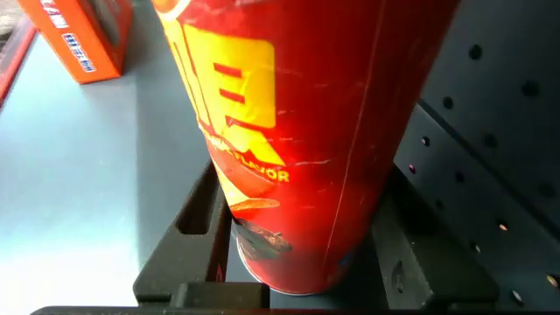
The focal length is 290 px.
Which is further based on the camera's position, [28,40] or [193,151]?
[28,40]

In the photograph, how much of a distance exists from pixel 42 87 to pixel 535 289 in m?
0.413

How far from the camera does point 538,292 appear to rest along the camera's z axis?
4.59 inches

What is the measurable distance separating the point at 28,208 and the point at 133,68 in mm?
167

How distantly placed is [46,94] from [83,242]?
18.6 cm

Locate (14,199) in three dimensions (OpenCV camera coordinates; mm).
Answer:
(-197, 32, 213)

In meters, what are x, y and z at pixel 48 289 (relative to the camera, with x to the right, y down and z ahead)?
(-0.139, 0.080, 0.173)

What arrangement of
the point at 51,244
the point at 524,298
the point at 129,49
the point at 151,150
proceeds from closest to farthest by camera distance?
1. the point at 524,298
2. the point at 51,244
3. the point at 151,150
4. the point at 129,49

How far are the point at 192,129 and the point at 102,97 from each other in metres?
0.108

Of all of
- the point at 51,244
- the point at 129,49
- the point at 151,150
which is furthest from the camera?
the point at 129,49

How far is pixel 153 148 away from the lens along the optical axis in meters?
0.244

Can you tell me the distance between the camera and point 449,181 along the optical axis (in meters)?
0.152

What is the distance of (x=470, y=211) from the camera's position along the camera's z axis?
14.3cm

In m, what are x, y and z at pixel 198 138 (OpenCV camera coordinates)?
(-0.069, -0.015, 0.247)

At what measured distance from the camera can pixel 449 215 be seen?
157 millimetres

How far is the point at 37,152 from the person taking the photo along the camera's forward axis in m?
0.243

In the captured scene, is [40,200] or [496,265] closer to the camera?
[496,265]

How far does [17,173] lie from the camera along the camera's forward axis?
229 mm

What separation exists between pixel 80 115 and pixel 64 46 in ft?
0.198

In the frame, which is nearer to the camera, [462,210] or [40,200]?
[462,210]

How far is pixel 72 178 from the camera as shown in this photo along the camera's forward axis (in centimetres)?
22.5

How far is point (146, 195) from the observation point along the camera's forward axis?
0.706 feet

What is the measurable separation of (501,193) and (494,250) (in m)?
0.030
